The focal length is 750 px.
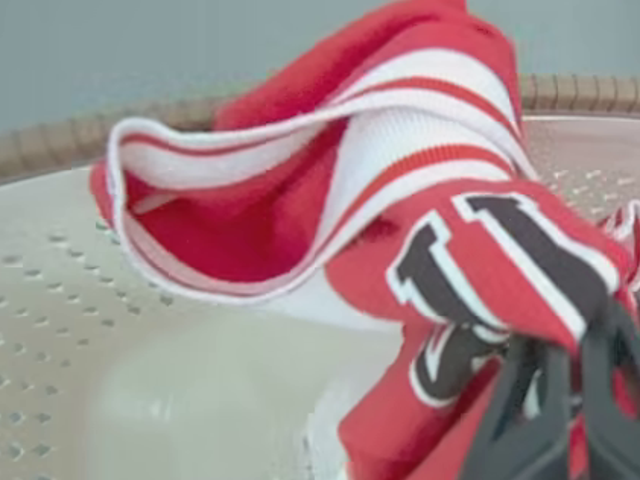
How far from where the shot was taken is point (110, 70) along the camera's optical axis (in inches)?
15.52

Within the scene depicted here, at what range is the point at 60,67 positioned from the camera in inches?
15.51

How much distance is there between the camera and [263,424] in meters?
0.349

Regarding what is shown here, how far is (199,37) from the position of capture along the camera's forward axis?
398mm

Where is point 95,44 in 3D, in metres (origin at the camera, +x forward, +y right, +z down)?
(0.397, -0.101, -0.092)

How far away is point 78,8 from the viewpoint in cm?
40.0

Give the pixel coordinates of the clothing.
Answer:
[437,216]

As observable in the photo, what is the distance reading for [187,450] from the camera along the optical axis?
349 millimetres

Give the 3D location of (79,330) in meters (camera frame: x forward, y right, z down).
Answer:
(0.312, -0.085, 0.034)

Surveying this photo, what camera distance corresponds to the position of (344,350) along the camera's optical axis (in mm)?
348

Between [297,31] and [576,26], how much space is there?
0.497 ft

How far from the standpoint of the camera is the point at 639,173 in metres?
0.253
